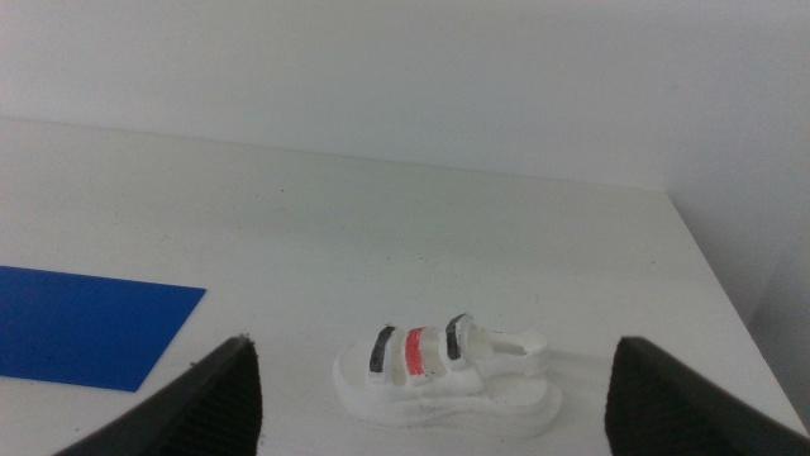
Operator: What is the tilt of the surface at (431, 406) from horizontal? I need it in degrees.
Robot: 86
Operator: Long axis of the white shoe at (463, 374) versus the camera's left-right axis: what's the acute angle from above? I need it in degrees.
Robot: 1
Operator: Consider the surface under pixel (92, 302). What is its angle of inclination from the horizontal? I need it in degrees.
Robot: 0
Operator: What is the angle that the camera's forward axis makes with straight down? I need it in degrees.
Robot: 62
